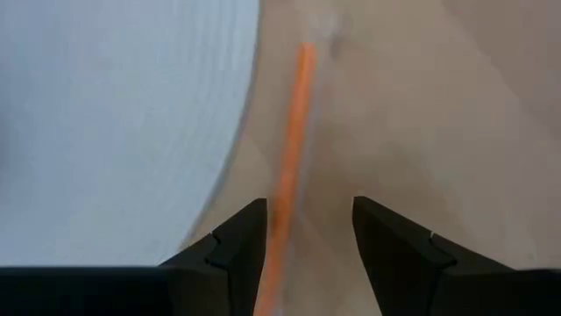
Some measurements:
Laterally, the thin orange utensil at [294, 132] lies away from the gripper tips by 0.5 centimeters to the left.
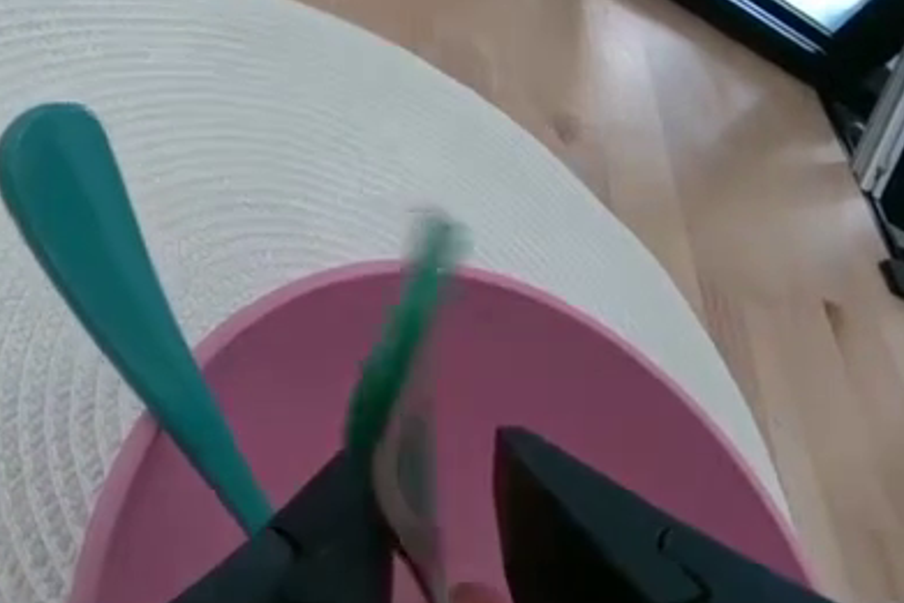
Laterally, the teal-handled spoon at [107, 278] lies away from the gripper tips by 4.3 centimeters to the left.
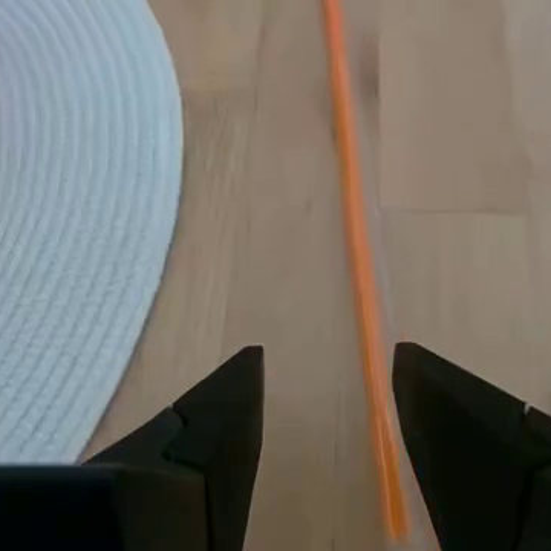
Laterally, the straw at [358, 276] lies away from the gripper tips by 1.5 centimeters to the right.
